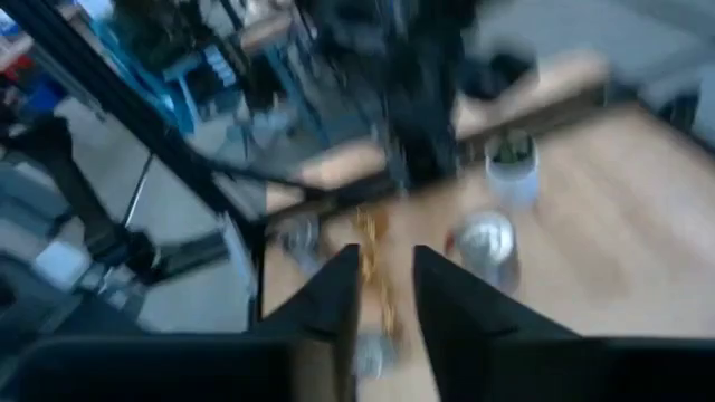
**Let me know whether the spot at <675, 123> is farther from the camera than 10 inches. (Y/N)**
Y

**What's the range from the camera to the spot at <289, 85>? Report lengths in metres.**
~1.841 metres

